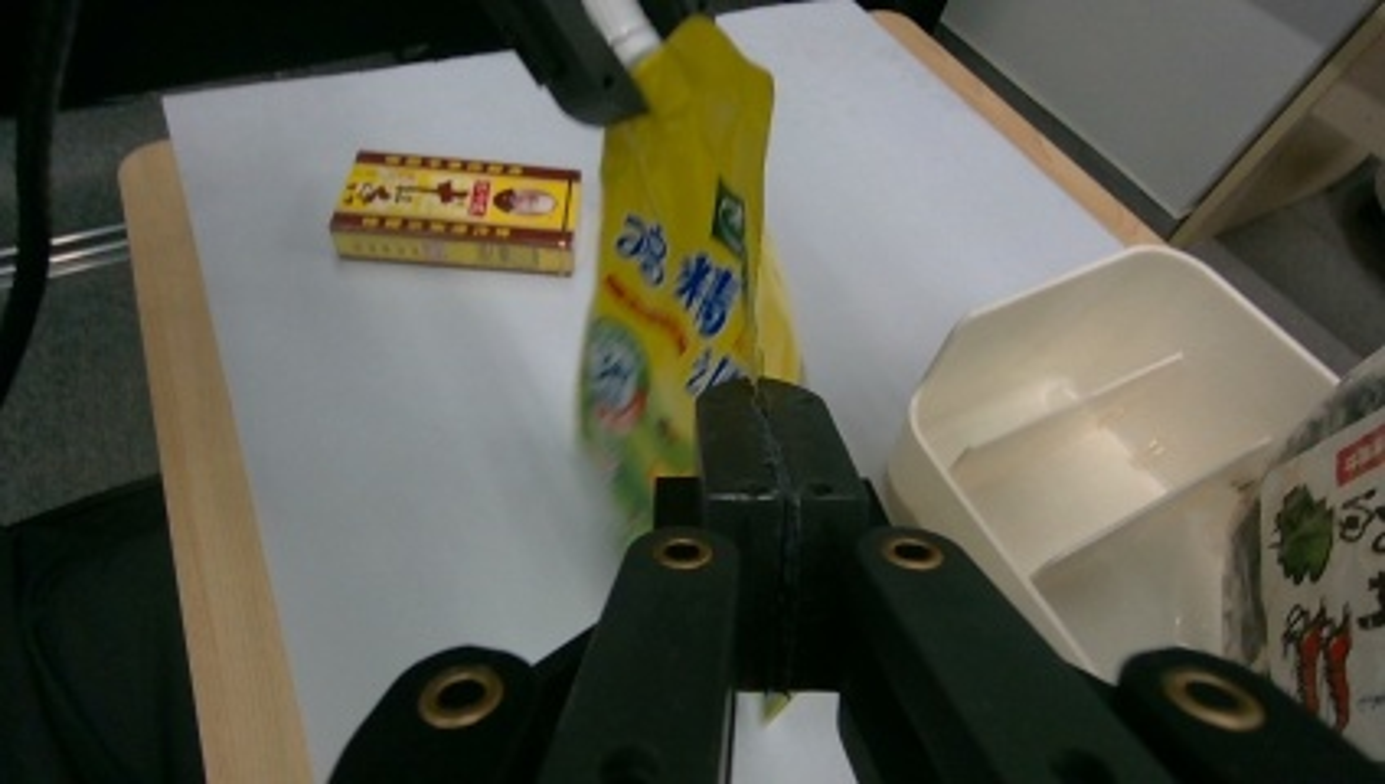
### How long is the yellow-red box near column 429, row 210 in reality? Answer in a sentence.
Measured end to end, the yellow-red box near column 429, row 210 is approximately 12.0cm.

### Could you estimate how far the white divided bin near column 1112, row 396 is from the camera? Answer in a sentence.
From the viewpoint of this photo, the white divided bin near column 1112, row 396 is 30.7cm away.

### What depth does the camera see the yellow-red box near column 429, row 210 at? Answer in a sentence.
Looking through the camera, the yellow-red box near column 429, row 210 is about 36.0cm away.

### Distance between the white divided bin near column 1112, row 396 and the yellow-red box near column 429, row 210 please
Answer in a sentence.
The 3D distance between the white divided bin near column 1112, row 396 and the yellow-red box near column 429, row 210 comes to 33.4cm.

